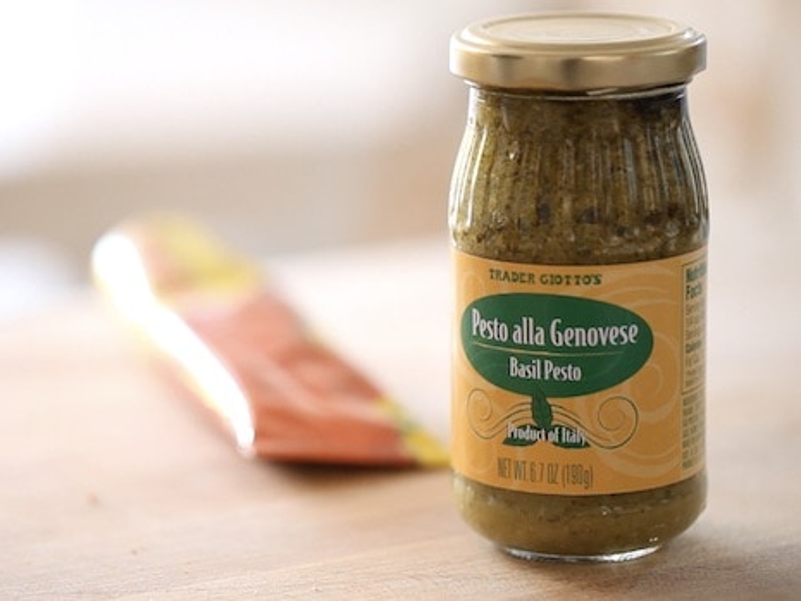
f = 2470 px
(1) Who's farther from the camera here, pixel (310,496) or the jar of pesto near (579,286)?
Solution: pixel (310,496)
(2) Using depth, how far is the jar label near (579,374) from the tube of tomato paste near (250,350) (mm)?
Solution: 180
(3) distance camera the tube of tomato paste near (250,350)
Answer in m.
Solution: 0.721
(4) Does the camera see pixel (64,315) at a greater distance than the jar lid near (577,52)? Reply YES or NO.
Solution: YES
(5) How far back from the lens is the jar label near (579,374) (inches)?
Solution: 21.9
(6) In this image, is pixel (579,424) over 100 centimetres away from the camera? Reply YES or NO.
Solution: NO
